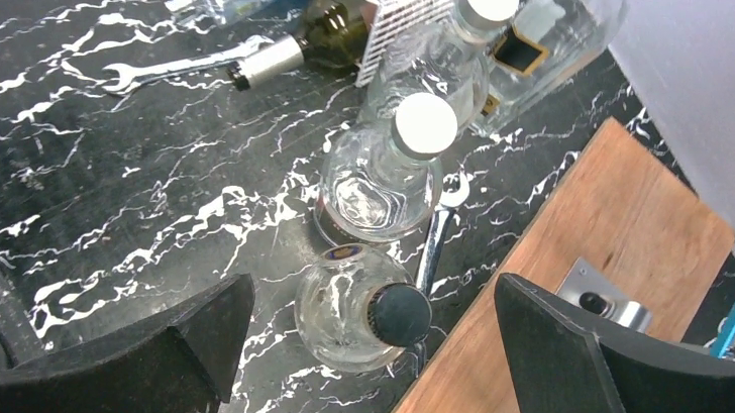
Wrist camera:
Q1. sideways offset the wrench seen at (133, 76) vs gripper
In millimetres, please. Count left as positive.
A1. 238

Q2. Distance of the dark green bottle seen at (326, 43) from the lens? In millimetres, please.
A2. 421

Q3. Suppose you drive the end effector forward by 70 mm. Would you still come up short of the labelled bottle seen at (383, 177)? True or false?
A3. True

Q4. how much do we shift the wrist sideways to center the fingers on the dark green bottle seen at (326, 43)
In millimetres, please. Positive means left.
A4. 45

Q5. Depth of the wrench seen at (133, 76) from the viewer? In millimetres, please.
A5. 430

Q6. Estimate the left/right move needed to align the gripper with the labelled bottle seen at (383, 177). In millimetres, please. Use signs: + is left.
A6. -6

